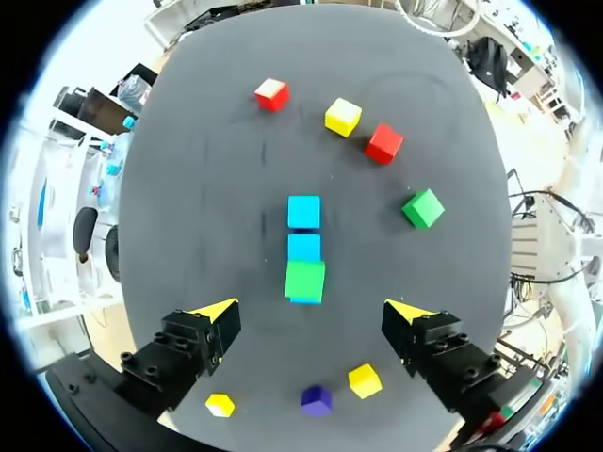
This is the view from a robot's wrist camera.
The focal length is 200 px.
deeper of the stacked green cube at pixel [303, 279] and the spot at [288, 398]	the spot at [288, 398]
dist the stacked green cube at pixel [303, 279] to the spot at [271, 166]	14 cm
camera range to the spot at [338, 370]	21 cm
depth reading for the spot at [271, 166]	22 cm
